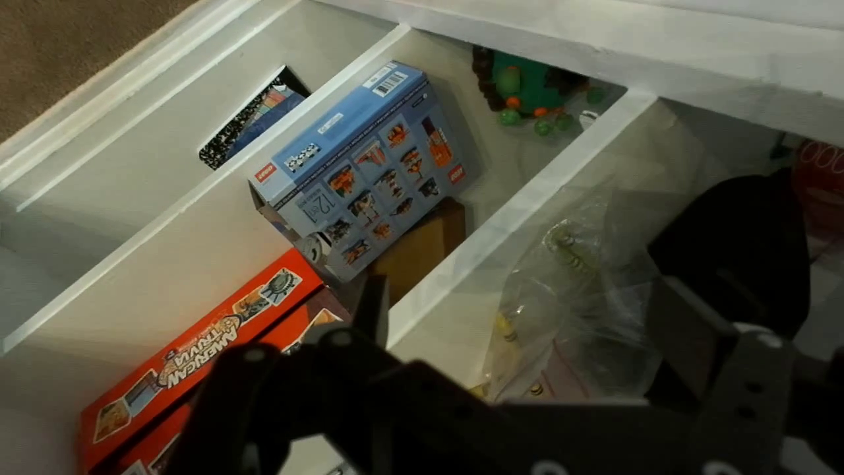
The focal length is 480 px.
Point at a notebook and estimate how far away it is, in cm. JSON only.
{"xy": [241, 125], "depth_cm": 71.3}
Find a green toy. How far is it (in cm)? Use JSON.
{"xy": [527, 82], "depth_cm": 54.5}
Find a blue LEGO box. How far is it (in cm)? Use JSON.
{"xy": [376, 178], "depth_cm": 47.7}
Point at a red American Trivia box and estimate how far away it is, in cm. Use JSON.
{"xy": [205, 336], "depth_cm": 48.8}
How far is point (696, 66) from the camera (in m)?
0.258
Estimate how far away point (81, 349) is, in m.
0.454
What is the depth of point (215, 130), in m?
0.699
